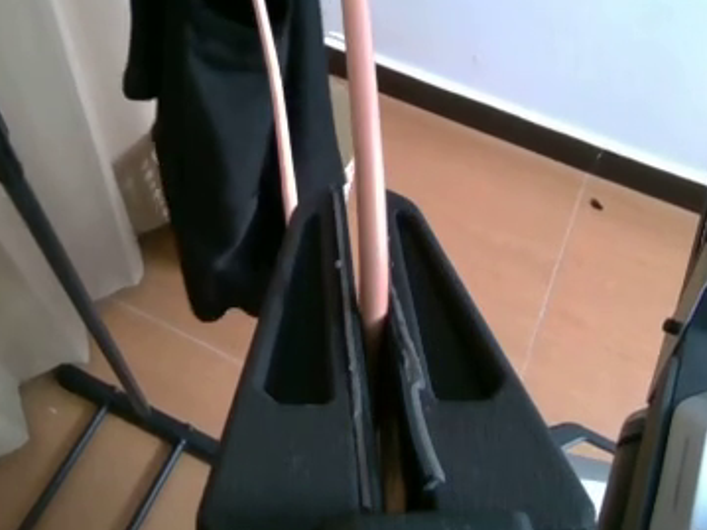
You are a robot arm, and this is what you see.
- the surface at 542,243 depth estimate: 154.4 cm
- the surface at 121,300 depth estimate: 135.0 cm
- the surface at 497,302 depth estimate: 144.1 cm
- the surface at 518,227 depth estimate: 156.3 cm
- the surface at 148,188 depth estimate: 129.6 cm
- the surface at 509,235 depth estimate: 154.9 cm
